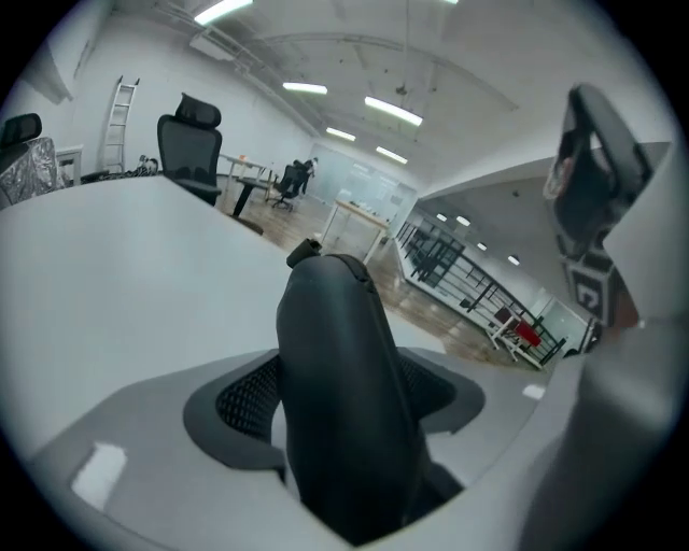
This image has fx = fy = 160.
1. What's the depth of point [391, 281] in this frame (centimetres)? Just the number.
269
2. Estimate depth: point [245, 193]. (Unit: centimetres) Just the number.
97
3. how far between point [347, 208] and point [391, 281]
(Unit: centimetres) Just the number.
143
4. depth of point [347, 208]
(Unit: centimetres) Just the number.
202
